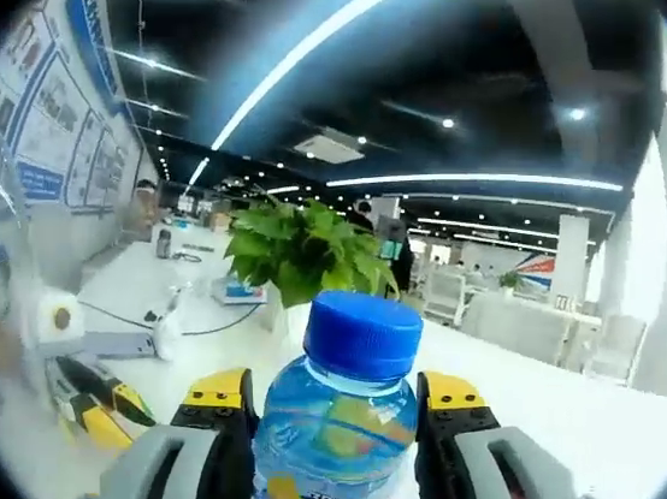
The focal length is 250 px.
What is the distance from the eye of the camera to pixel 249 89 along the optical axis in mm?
2733

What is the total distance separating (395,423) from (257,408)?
292mm

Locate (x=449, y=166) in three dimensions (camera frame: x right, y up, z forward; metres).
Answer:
(1.824, 1.309, 3.559)

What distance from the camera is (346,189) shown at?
17.005 ft

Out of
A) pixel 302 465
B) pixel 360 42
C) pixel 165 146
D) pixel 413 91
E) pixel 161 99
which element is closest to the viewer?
pixel 302 465

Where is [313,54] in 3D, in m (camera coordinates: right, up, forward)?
(-0.214, 2.069, 2.111)

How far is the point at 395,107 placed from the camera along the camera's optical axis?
8.851ft

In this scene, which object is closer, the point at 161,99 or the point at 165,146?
the point at 161,99

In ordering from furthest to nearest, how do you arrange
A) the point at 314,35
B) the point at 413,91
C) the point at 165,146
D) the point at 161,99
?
the point at 165,146
the point at 161,99
the point at 413,91
the point at 314,35

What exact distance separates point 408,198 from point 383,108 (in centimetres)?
242.2

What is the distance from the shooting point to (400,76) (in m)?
2.175

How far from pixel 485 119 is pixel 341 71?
175.2 centimetres

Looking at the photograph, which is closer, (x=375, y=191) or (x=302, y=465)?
(x=302, y=465)

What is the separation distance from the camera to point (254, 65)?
2259 mm

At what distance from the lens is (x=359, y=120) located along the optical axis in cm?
316.1

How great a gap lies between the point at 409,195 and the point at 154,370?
5.064 m

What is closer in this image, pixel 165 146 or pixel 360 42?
pixel 360 42

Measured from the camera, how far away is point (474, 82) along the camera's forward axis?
1.852 meters

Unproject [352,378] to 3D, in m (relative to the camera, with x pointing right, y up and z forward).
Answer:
(0.006, -0.041, 0.073)

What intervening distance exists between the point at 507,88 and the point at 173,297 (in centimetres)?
300.3

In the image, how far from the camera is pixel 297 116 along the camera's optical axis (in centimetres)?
333.5

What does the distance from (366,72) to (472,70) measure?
1129 millimetres

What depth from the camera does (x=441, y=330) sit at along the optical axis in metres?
0.872
